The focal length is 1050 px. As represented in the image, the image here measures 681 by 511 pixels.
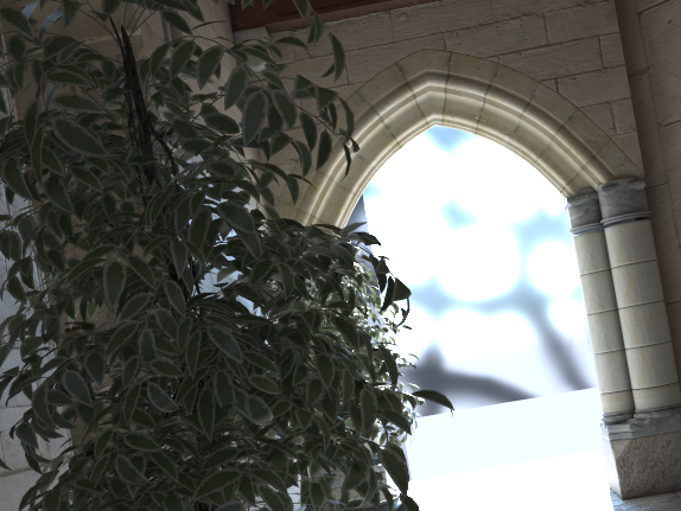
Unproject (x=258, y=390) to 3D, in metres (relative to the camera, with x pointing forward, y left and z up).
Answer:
(1.54, 0.12, -0.20)

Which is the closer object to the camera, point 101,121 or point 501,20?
point 101,121

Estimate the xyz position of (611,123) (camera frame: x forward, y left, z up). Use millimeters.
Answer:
(5876, -1515, 735)

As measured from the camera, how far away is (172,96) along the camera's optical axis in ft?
6.12

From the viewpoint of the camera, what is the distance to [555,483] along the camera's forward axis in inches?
271

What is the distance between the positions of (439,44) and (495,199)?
199 centimetres

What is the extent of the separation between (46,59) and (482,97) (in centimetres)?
457

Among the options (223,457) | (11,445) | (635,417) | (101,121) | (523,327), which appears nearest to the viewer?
(223,457)

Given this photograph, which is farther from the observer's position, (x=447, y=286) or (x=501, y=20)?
(x=447, y=286)

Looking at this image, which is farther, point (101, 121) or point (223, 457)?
point (101, 121)

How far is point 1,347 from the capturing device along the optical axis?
1.70m

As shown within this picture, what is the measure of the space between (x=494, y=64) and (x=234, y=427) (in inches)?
185

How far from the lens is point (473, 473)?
27.7 ft

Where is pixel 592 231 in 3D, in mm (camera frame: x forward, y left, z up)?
(5960, -1440, 138)

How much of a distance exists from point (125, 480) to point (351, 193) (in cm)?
487

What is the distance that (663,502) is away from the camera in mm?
5309

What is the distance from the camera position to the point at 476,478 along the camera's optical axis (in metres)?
8.05

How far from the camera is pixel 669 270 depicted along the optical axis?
5.96 meters

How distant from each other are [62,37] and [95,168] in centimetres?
23

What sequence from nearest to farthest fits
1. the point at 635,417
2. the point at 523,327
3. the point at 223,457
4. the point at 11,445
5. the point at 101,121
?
the point at 223,457, the point at 11,445, the point at 101,121, the point at 635,417, the point at 523,327

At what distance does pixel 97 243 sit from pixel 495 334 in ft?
20.5

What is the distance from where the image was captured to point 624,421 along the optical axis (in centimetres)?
582

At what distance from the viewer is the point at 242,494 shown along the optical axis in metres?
1.38
